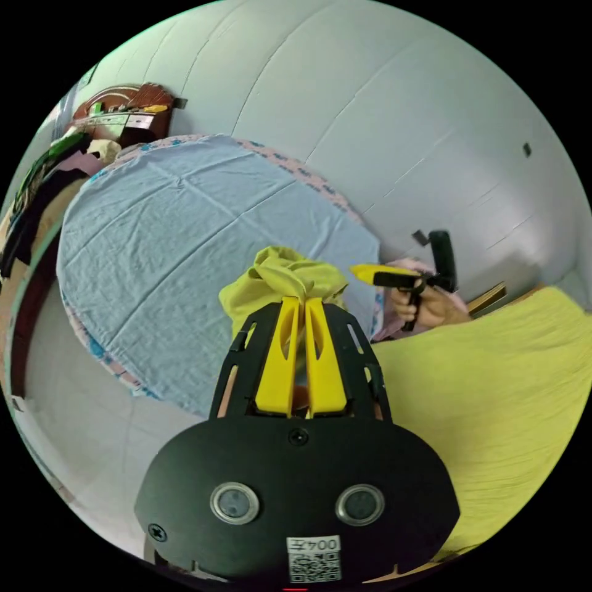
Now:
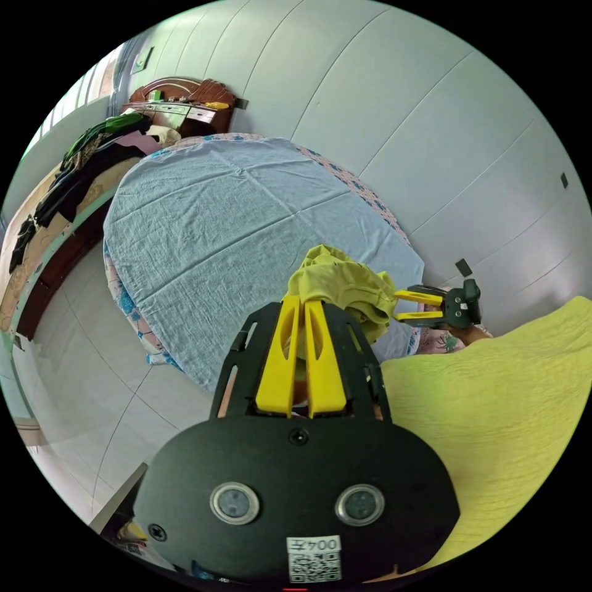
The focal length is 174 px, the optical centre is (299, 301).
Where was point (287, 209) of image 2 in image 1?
[230, 213]
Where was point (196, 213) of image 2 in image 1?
[139, 239]
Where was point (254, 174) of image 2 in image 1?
[193, 181]
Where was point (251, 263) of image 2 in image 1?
[201, 280]
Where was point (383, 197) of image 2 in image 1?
[331, 179]
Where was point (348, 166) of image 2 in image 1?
[293, 153]
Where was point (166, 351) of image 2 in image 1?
[144, 386]
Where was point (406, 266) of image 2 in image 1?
[360, 248]
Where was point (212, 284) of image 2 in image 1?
[168, 311]
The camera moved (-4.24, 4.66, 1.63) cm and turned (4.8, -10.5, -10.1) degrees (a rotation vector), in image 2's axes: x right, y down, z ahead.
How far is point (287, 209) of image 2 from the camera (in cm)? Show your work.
Same point in image 1: (230, 213)
Lens distortion: too large to triangulate
Estimated depth ≈ 59.9 cm
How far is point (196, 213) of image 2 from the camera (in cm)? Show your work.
Same point in image 1: (139, 239)
Lens distortion: too large to triangulate
Estimated depth ≈ 43.1 cm
